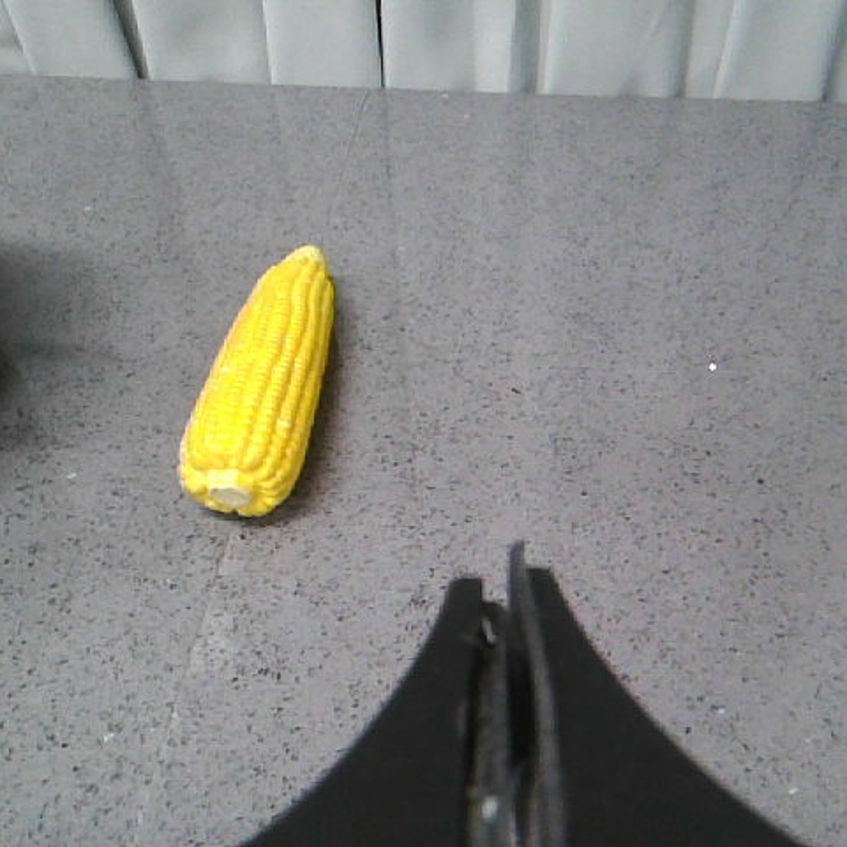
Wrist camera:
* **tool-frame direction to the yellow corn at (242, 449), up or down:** down
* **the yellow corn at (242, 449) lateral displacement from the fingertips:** 10.5 cm to the left
